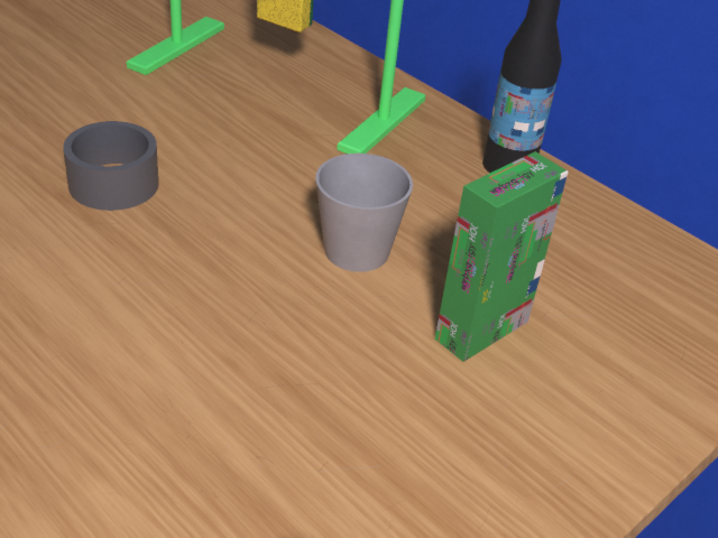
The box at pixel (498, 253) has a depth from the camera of 78.7 centimetres.
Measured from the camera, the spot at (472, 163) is 109.9 centimetres away.
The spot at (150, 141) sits 99.1 centimetres from the camera.
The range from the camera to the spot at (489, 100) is 152.1 centimetres.
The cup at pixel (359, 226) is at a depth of 88.8 centimetres.
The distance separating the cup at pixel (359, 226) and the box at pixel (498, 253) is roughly 15.3 centimetres.
